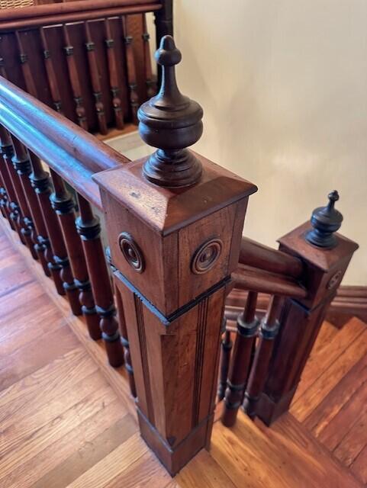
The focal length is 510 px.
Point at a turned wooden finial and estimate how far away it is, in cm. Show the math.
Location: (171, 126)
Edge pixels: (166, 36), (174, 187)
Span in pixels = √((174 − 166)² + (187 − 36)²) = 151 px
True span ≈ 19.4 cm
Depth = focal length × true span ÷ span in pixels = 510 × 19.4 ÷ 151 = 65.5 cm
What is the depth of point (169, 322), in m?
0.769
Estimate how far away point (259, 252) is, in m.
0.917
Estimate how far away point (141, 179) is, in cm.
70.7
